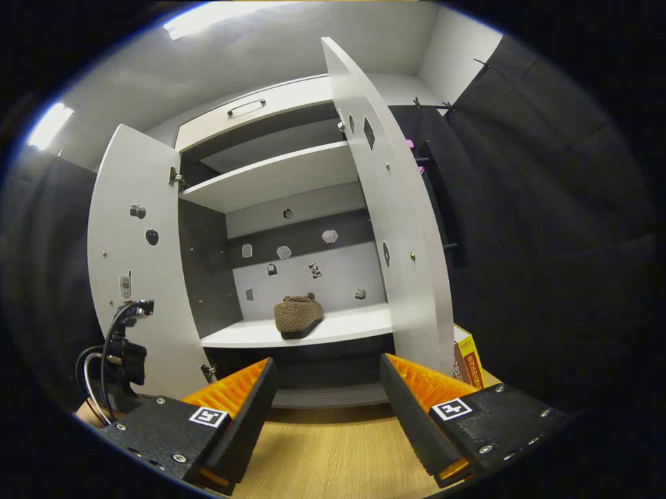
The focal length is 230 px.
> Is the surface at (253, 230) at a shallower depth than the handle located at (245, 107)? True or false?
false
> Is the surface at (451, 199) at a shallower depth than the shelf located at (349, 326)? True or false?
false
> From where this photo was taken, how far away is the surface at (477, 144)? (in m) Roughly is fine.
0.86 meters
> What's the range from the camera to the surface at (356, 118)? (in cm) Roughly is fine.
29 centimeters
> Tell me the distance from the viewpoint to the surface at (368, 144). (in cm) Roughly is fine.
27 centimeters
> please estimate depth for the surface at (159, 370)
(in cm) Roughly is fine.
30 centimeters
